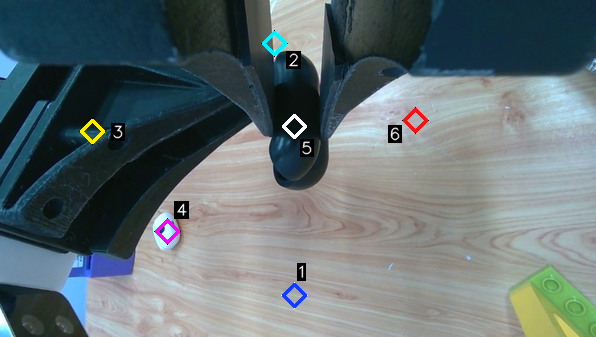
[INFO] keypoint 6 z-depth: 26.8 cm
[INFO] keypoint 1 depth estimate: 33.4 cm
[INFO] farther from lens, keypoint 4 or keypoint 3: keypoint 4
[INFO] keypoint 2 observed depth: 37.3 cm
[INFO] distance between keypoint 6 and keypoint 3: 24.2 cm
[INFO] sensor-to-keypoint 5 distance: 13.1 cm
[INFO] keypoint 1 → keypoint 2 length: 29.6 cm
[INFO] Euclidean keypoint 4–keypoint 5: 38.9 cm
